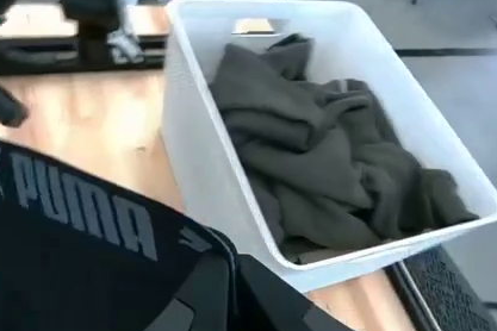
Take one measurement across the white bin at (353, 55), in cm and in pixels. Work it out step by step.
True size ~ 35.4 cm
Edges: (175, 175), (414, 79)
Apparent size = sqrt((414 - 175)**2 + (175 - 79)**2) = 258 px
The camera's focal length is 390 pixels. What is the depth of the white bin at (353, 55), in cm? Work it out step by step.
Distance from the camera = focal length * true size / apparent size = 390 * 35.4 / 258 = 53.5 cm
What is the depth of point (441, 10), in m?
2.58
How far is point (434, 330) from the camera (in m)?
0.56
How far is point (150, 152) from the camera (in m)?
0.62
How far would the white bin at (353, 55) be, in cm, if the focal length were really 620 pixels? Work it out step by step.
Distance from the camera = focal length * true size / apparent size = 620 * 35.4 / 258 = 85.1 cm
